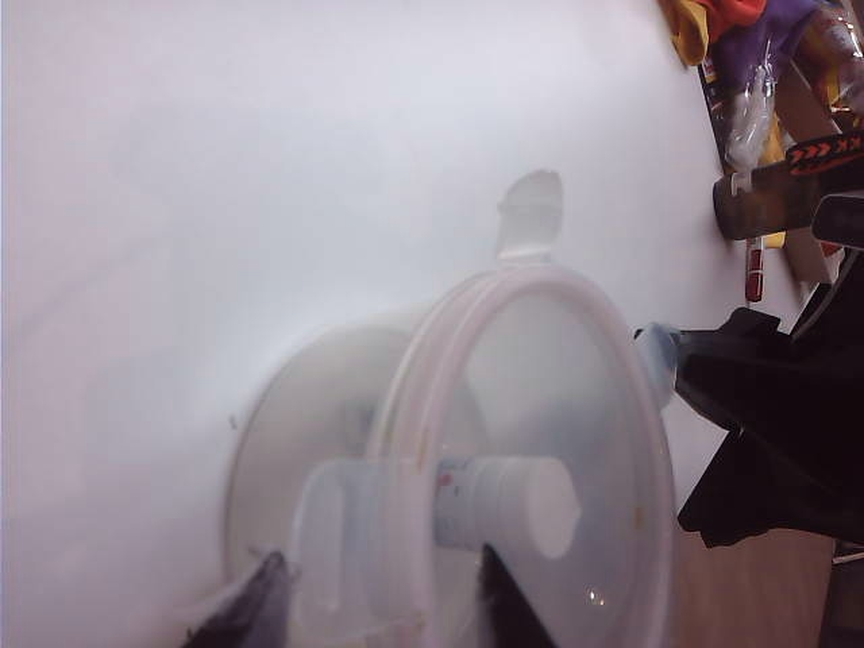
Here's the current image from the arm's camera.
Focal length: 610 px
Is the bottle near (506, 504) less than 0.3 m from the gripper's fingertips? Answer in JSON.
=> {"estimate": true}
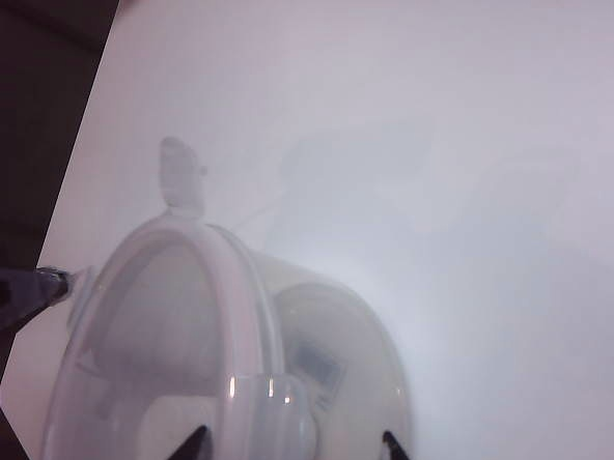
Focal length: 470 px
Is the bottle near (323, 367) less than 0.3 m from the gripper's fingertips? Answer in JSON.
=> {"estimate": true}
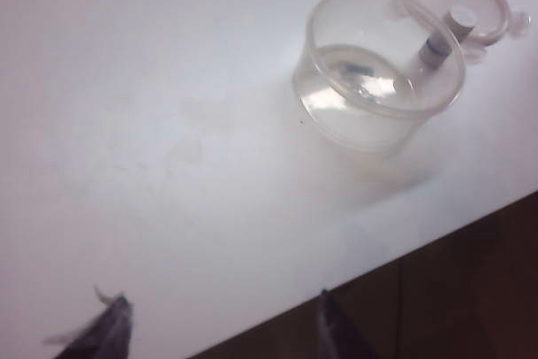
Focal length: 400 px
Is the box near (381, 67) less than 0.19 m from the gripper's fingertips? Answer in JSON.
=> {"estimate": false}
